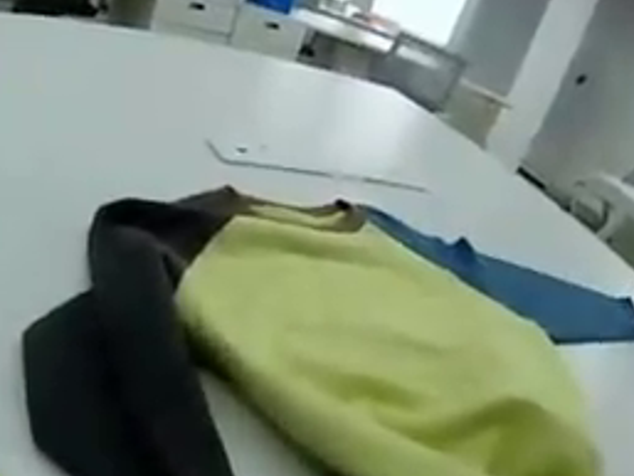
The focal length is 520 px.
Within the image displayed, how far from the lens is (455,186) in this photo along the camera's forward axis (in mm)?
743

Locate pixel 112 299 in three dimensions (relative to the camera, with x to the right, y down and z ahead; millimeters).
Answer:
(-102, 30, 244)

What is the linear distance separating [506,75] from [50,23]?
427.3 cm

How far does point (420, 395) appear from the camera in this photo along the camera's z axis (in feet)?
0.93

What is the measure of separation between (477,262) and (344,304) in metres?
0.23

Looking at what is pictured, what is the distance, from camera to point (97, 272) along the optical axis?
0.871 ft

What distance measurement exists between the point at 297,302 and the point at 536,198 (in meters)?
0.74

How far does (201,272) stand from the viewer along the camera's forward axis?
1.031ft

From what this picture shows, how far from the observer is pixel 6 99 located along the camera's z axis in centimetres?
44.8

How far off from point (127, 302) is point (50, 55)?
0.55 m

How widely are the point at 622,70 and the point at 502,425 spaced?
223.13 inches

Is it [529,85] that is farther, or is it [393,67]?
[529,85]

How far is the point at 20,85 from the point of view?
492 millimetres

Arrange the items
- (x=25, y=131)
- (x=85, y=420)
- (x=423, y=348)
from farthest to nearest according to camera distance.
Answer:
(x=25, y=131) > (x=423, y=348) > (x=85, y=420)

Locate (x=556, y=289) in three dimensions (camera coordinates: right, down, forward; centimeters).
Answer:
(27.7, 5.5, 55.3)

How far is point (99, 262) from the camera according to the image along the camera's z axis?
27.2cm

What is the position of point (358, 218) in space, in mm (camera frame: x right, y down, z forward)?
(38, -18, 472)

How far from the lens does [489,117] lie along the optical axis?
13.429ft

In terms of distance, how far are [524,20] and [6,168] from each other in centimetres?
474.1

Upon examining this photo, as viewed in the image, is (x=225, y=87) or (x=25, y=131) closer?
(x=25, y=131)

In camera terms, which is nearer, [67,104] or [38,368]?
[38,368]

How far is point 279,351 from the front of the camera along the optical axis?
276mm

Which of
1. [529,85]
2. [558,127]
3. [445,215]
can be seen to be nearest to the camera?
[445,215]
